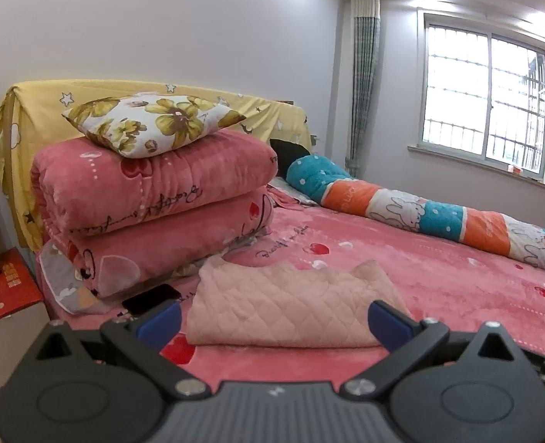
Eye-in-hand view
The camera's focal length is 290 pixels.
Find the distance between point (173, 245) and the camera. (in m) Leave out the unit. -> 0.61
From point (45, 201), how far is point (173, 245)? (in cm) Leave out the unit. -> 48
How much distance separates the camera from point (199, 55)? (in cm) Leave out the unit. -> 125
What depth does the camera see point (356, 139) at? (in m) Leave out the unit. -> 2.55
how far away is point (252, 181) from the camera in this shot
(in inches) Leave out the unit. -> 30
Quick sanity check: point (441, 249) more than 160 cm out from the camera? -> No.
